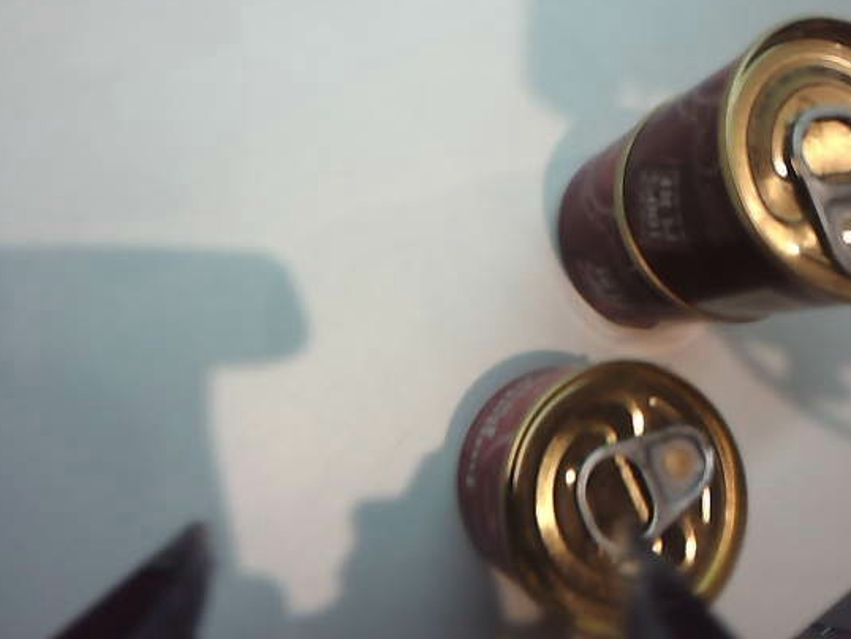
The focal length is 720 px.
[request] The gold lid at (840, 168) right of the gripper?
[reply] yes
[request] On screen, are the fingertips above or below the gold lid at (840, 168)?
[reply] below
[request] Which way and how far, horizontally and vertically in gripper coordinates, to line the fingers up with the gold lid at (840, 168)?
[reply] 0.075 metres right; 0.030 metres up
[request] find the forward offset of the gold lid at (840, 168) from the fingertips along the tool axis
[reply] about 0.061 metres
